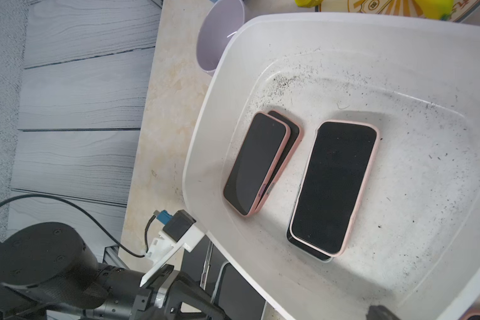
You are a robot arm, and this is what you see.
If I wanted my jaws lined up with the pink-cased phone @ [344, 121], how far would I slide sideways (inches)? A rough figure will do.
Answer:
Right: 3 in
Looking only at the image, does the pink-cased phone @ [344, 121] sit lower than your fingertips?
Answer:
No
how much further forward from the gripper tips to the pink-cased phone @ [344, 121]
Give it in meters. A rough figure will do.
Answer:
0.19 m
